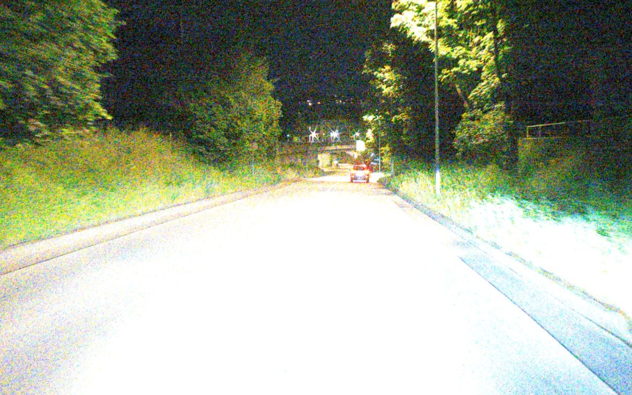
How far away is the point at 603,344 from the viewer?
699 centimetres

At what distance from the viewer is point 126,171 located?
89.8ft

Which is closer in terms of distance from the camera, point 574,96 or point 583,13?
point 583,13

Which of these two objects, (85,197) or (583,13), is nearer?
(583,13)

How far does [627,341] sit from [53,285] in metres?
6.81

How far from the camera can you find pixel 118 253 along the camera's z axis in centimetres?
1412

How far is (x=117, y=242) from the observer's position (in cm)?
1621

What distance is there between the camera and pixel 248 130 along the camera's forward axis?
45.6 meters

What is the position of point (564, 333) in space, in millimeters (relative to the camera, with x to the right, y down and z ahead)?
(2236, 1165, 7472)

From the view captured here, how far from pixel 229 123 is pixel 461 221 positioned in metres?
26.6

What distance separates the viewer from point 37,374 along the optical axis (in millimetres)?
6257

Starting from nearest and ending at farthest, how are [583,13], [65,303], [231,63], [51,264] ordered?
[65,303]
[51,264]
[583,13]
[231,63]

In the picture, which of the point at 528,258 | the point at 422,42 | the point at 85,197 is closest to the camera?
the point at 528,258

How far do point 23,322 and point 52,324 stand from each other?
0.42 meters

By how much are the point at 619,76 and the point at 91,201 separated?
22266 millimetres

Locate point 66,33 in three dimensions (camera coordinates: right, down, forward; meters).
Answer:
(-4.53, -2.86, 15.41)

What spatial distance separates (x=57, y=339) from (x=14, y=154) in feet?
50.1

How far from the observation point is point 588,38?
16.4 m

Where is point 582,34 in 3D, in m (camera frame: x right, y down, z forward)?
(5.18, -3.02, 15.93)

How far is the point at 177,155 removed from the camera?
1531 inches

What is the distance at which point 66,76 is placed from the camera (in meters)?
17.8

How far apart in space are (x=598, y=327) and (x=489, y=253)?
257 inches

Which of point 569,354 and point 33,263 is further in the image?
point 33,263
